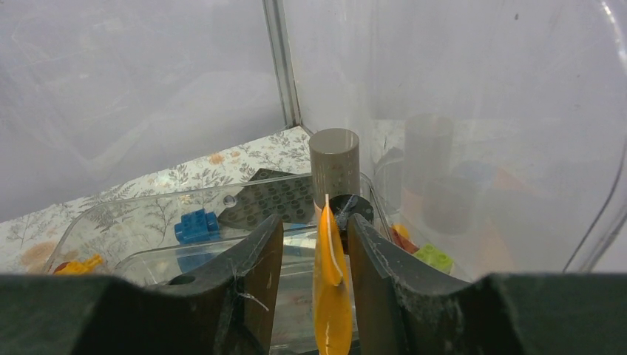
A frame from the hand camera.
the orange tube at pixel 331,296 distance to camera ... 14 centimetres
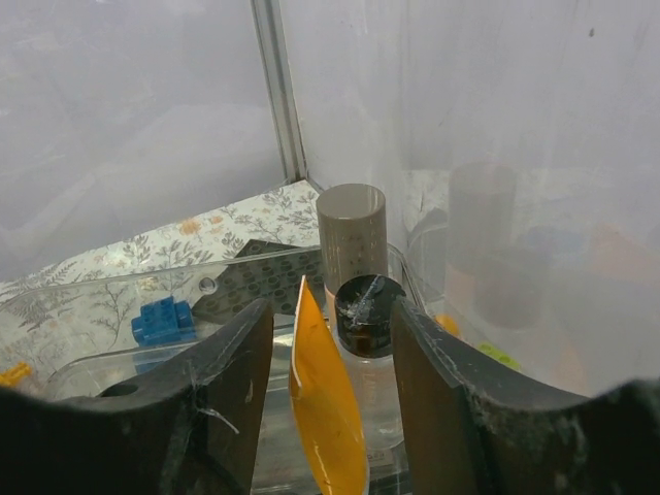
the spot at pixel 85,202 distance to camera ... 61 centimetres
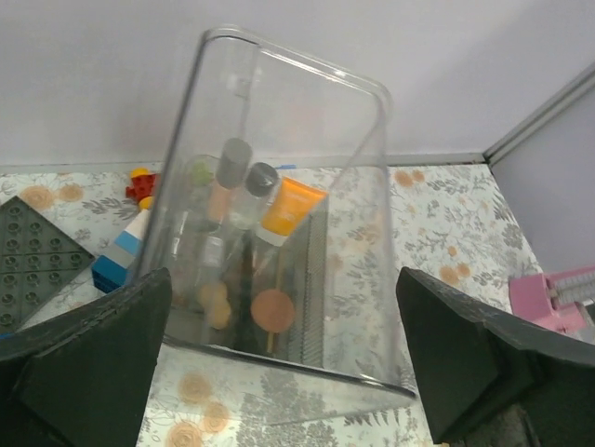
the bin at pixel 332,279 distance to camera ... 42 centimetres
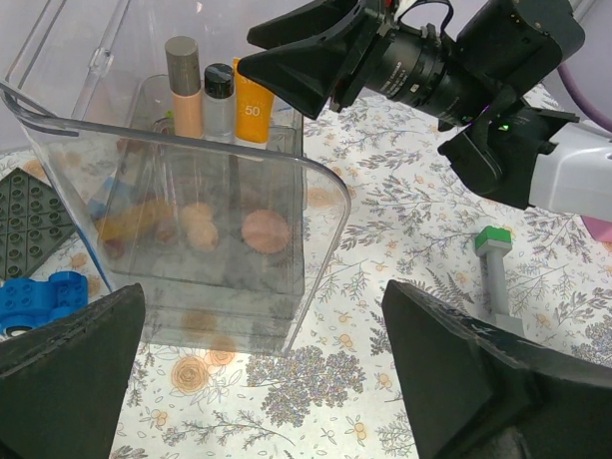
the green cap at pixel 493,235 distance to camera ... 58 centimetres
